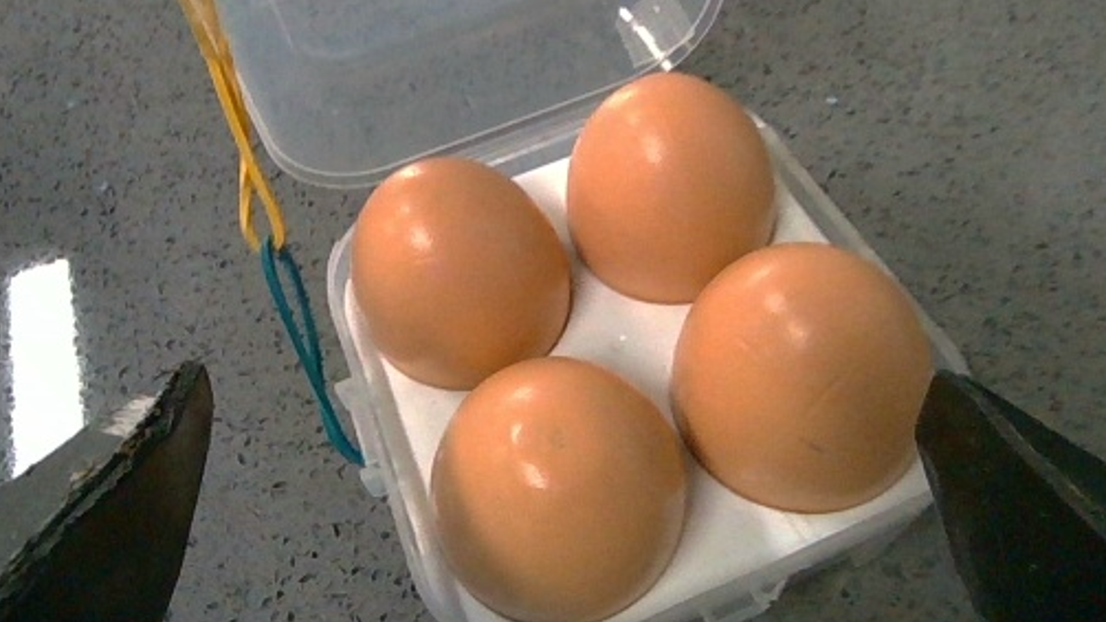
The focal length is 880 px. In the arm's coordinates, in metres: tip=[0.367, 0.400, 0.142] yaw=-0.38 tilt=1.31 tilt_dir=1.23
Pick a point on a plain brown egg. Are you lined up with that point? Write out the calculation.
Plain brown egg: at (557, 486)
Spot straight below the gripper: (571, 543)
Error right in the picture ≈ -0.002 m
Error up in the picture ≈ 0.007 m
Picture right, in the arm's axes = (cos(yaw), sin(yaw)) = (cos(-0.38), sin(-0.38)) = (0.929, -0.371)
Picture up, in the arm's axes = (-sin(yaw), cos(yaw)) = (0.371, 0.929)
Move = error right · picture right + error up · picture up = -0.002 · (0.929, -0.371) + 0.007 · (0.371, 0.929) = (0.001, 0.007) m
Goal = tip + move = (0.367, 0.400) + (0.001, 0.007) = (0.368, 0.407) m
Distance to move = √(0.001² + 0.007²) = 0.007 m
Lined up (within 0.02 m)? 0.007 < 0.02, so yes
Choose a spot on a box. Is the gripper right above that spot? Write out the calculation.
Box: at (810, 552)
Spot straight below the gripper: (571, 543)
Error right in the picture ≈ 0.038 m
Error up in the picture ≈ 0.004 m
Picture right, in the arm's axes = (cos(yaw), sin(yaw)) = (cos(-0.38), sin(-0.38)) = (0.929, -0.371)
Picture up, in the arm's axes = (-sin(yaw), cos(yaw)) = (0.371, 0.929)
Move = error right · picture right + error up · picture up = 0.038 · (0.929, -0.371) + 0.004 · (0.371, 0.929) = (0.037, -0.010) m
Goal = tip + move = (0.367, 0.400) + (0.037, -0.010) = (0.404, 0.390) m
Distance to move = √(0.037² + (-0.010)²) = 0.038 m
Lined up (within 0.02 m)? 0.038 ≥ 0.02, so no
